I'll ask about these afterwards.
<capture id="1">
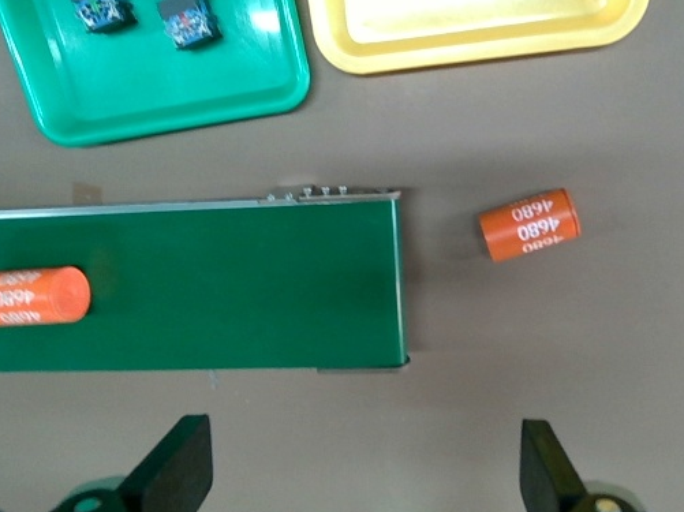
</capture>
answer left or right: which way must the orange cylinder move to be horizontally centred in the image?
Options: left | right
left
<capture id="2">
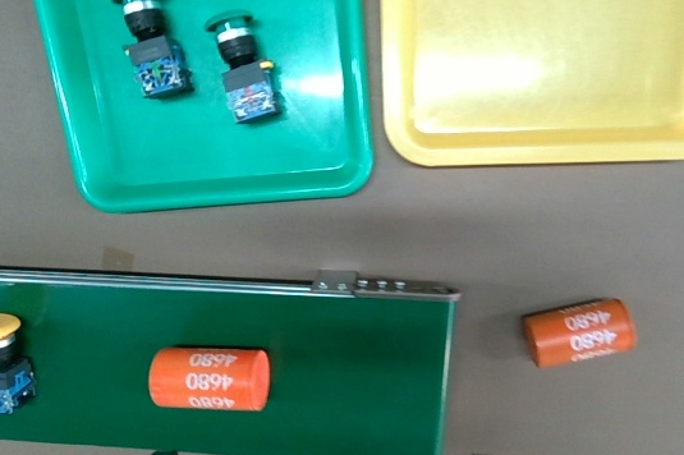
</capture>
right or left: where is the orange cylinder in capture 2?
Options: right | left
left
